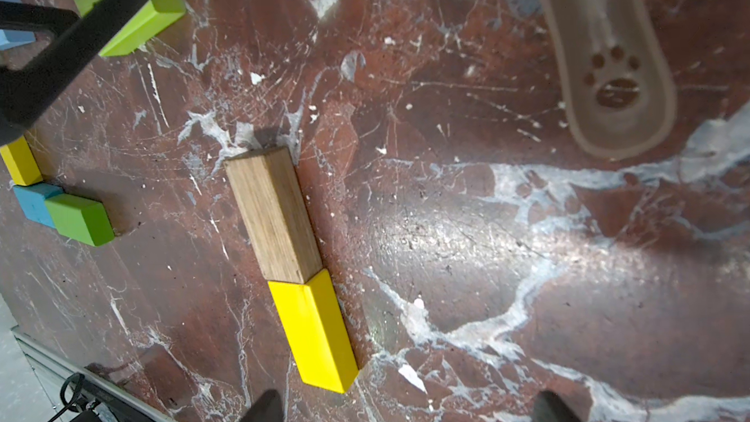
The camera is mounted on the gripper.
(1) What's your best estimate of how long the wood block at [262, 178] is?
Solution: around 0.060 meters
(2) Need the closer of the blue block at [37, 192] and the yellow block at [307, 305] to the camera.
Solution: The yellow block is the nearer one.
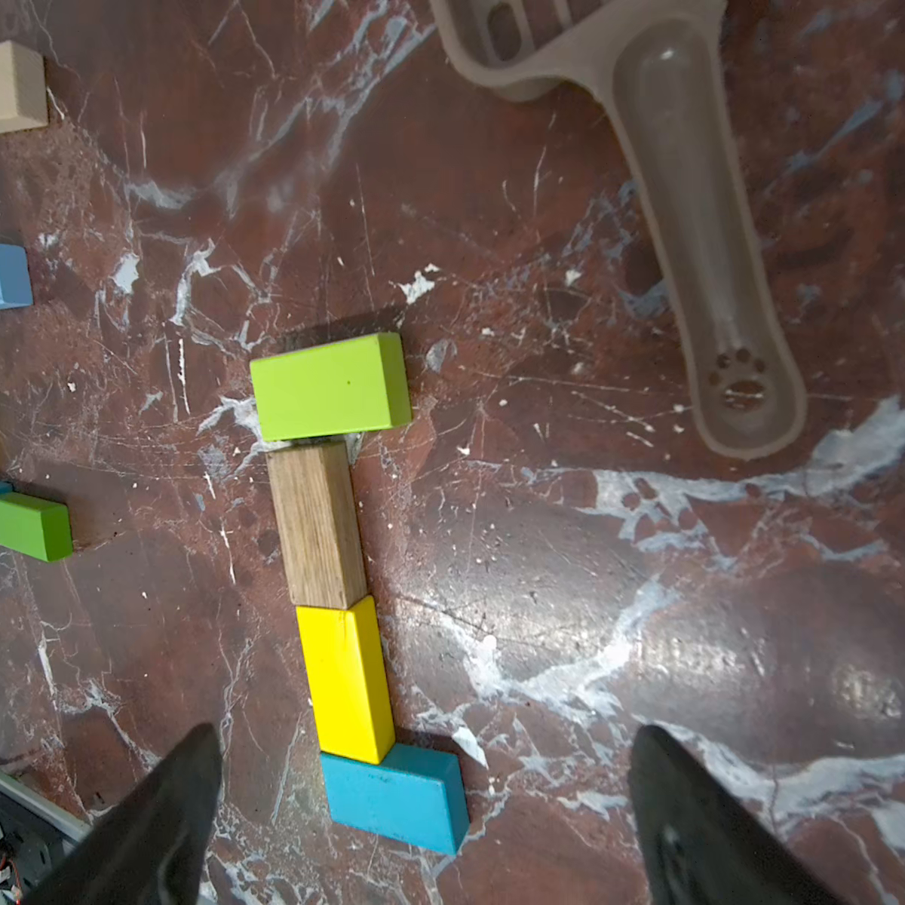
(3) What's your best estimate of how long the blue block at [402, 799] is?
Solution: around 0.061 meters
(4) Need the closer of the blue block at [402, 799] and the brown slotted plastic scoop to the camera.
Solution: The brown slotted plastic scoop is the nearer one.
